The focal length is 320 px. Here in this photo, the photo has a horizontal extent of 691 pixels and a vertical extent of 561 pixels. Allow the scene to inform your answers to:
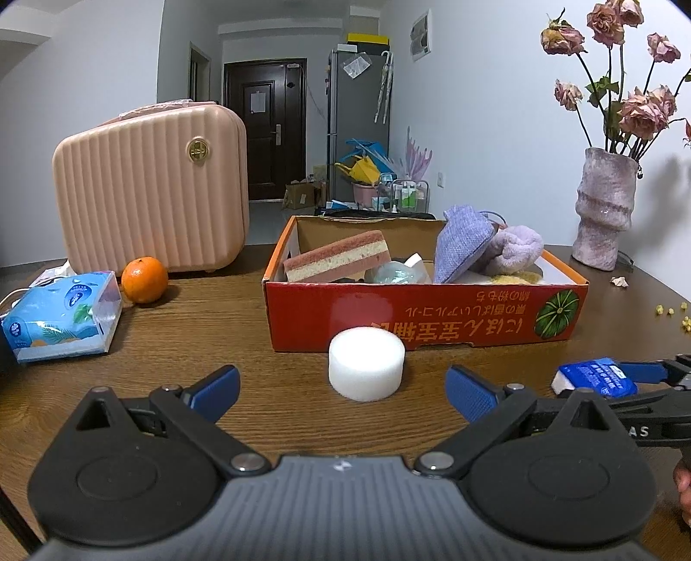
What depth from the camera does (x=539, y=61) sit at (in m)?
0.754

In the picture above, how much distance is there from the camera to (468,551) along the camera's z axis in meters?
0.034

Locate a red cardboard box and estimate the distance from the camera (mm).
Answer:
(432,314), 269 mm

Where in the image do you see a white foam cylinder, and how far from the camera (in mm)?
(366, 368), 224 mm

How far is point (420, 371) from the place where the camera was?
26.5cm

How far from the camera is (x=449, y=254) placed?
12.28 inches

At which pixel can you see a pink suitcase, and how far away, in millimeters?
(151, 190), 353 millimeters

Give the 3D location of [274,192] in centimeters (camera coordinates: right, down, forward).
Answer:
(-100.7, -140.5, 450.3)

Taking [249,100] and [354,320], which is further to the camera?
[249,100]

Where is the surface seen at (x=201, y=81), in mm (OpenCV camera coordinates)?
(-1701, -2468, 2990)

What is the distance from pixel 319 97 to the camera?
3.934 metres

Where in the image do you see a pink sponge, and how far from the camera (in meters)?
(337, 256), 0.296 meters

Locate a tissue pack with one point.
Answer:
(60, 317)

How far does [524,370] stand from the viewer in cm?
25.9

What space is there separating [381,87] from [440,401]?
2980 millimetres

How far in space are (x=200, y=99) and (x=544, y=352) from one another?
13.403ft

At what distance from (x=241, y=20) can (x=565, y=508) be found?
486.0 cm

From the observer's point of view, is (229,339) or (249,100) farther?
(249,100)

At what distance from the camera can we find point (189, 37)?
2.223 meters

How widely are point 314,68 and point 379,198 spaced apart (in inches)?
112.48

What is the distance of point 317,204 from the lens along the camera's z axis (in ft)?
13.469

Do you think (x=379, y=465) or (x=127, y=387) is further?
(x=127, y=387)

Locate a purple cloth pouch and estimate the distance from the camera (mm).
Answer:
[462,241], 300 mm
